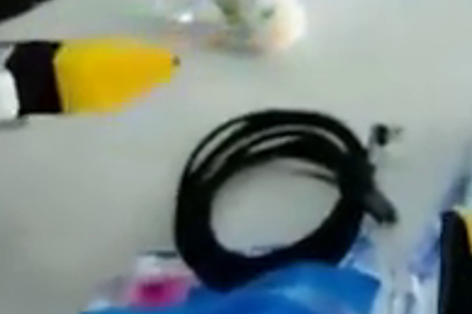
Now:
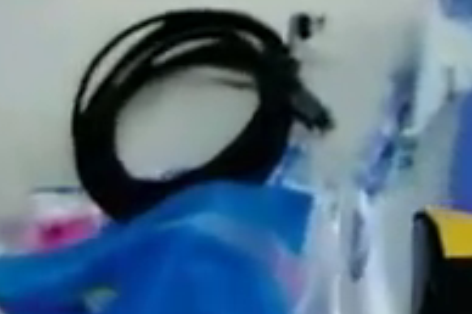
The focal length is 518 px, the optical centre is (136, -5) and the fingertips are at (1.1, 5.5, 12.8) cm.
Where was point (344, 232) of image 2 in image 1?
[400, 308]
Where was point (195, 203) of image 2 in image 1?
[285, 278]
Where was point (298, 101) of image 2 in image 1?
[370, 199]
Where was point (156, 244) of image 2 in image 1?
[251, 309]
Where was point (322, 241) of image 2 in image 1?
out of view
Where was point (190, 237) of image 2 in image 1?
[279, 305]
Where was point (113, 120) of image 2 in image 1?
[209, 198]
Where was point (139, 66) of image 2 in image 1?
[235, 153]
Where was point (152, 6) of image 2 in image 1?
[250, 101]
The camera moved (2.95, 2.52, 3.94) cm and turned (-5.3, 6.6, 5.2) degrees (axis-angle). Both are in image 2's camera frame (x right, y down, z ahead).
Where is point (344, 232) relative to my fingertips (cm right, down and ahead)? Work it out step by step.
In image 1: (400, 308)
Lens distortion: too large to triangulate
Depth by eye ≈ 15.8 cm
Right of the camera ≈ 7.3 cm
Down from the camera ≈ 8.3 cm
From the fingertips = (right, down, depth) − fingertips = (7.3, 8.3, 15.8) − (1.1, 5.5, 12.8) = (6.2, 2.8, 3.0) cm
Between the fingers? no
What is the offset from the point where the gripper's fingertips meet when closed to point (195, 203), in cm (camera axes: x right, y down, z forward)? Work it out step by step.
In image 1: (285, 278)
Lens distortion: too large to triangulate
Depth by eye ≈ 14.8 cm
Right of the camera ≈ 1.8 cm
Down from the camera ≈ 6.3 cm
From the fingertips = (right, down, depth) − fingertips = (1.8, 6.3, 14.8) − (1.1, 5.5, 12.8) = (0.7, 0.8, 2.0) cm
Between the fingers? no
